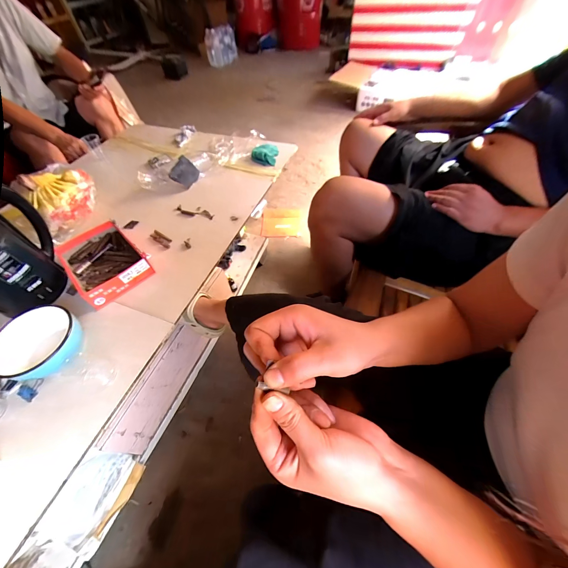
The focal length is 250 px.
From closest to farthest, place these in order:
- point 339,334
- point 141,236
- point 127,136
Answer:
point 339,334 → point 141,236 → point 127,136

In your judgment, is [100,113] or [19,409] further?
[100,113]

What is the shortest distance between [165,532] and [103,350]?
1.732 ft

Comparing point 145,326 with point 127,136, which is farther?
point 127,136

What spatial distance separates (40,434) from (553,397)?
0.701 m

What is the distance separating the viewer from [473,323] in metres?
0.333

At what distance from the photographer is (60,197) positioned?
26.87 inches

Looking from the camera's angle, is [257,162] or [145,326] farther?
[257,162]

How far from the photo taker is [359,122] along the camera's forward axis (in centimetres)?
84.3

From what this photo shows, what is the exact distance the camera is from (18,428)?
438 millimetres

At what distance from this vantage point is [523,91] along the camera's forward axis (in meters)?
0.748

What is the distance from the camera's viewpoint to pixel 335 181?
0.621 meters

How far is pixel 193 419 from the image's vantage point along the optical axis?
32.34 inches

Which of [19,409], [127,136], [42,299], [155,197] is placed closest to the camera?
[19,409]

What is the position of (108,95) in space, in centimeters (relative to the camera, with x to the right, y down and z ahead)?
(-97.6, -104.8, 141.8)

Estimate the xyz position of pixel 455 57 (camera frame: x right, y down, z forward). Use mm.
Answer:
(1282, -1697, 1907)

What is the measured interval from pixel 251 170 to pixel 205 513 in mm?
1014

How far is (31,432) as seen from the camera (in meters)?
0.433

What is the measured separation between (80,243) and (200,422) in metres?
0.624

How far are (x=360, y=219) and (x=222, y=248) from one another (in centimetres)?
35.6

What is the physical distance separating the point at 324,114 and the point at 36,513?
2288 millimetres

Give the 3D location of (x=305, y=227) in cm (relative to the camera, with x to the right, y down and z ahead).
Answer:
(11.0, -28.4, 128.2)

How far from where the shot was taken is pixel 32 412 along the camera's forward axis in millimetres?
452
